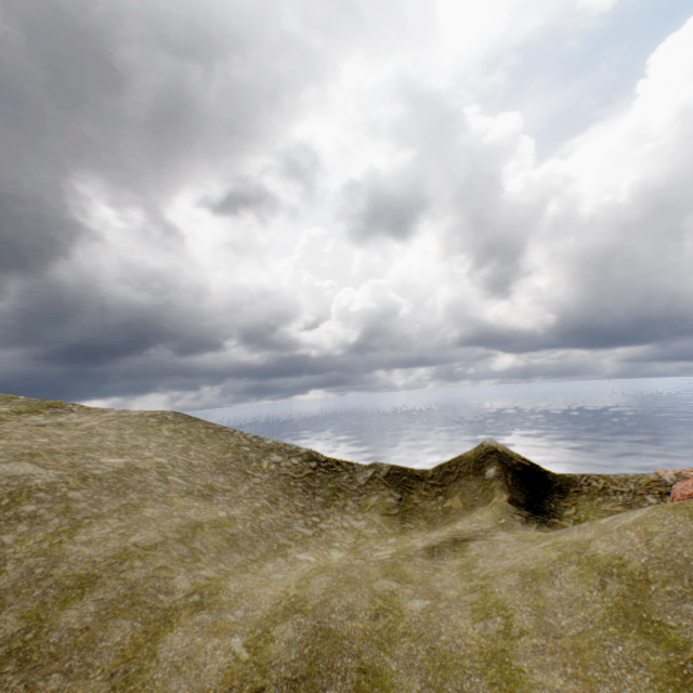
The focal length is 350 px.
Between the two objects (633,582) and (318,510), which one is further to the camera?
(318,510)

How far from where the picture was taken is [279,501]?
24859 mm

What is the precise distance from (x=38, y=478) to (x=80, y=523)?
4246 millimetres

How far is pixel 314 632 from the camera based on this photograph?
9.26 meters

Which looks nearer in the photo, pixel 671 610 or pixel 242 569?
pixel 671 610

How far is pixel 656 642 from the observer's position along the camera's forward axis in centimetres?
722

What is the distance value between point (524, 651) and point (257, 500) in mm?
18961

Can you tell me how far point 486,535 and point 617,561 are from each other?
1019 cm

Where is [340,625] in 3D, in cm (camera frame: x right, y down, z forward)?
(-17, 774, 962)

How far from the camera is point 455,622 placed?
9.87 metres

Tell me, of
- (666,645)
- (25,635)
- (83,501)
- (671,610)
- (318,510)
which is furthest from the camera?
(318,510)

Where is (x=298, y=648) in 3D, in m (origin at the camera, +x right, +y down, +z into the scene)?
(-1.22, 7.64, 8.78)

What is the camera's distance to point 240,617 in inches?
402

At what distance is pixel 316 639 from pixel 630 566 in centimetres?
836

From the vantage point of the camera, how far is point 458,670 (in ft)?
27.1

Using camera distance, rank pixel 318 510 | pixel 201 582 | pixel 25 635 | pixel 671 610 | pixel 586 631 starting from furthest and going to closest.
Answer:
pixel 318 510
pixel 201 582
pixel 25 635
pixel 586 631
pixel 671 610

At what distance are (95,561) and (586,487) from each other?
103 ft

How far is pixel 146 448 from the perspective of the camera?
24.7 m

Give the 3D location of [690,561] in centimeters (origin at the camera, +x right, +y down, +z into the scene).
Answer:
(832, 520, 838)

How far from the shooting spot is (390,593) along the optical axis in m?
11.5

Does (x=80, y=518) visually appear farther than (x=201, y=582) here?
Yes

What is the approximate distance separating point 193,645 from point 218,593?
2332mm

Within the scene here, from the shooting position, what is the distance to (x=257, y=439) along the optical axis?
110 ft
